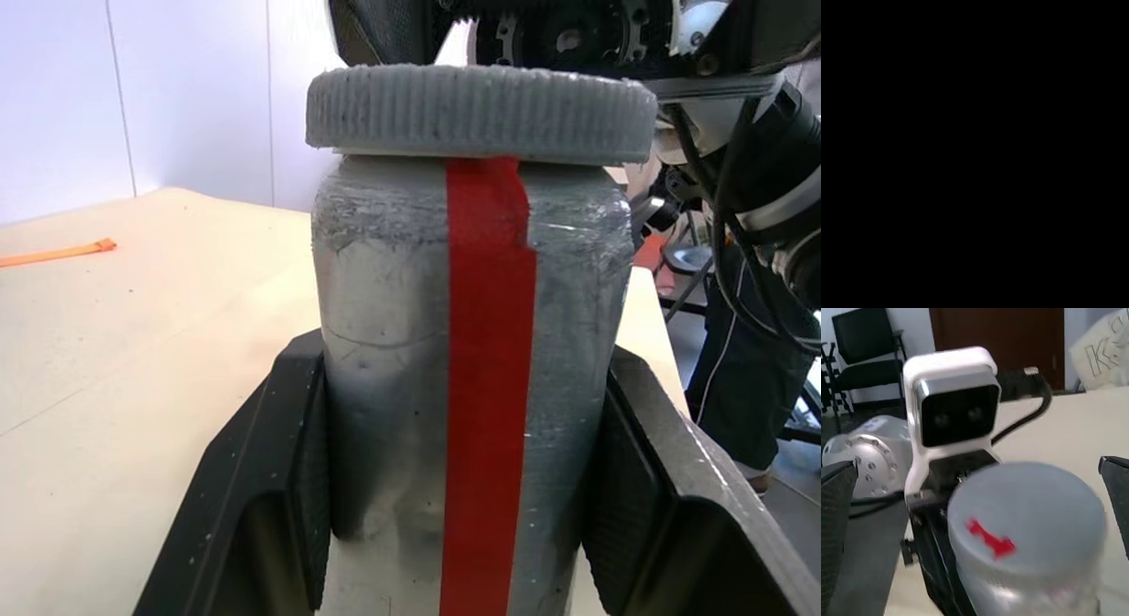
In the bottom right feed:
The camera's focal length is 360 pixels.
[INFO] depth to the spot at (975, 579): 0.114 metres.
[INFO] depth to the spot at (995, 528): 0.114 metres.
[INFO] viewer distance to the spot at (951, 516): 0.119 metres.
[INFO] the spot at (1044, 564) or the spot at (824, 495) farther away: The spot at (1044, 564).
[INFO] distance from the spot at (1044, 564) to the spot at (975, 579): 0.022 metres.
[INFO] farthest of the spot at (850, 434) and the spot at (912, 366): The spot at (850, 434).
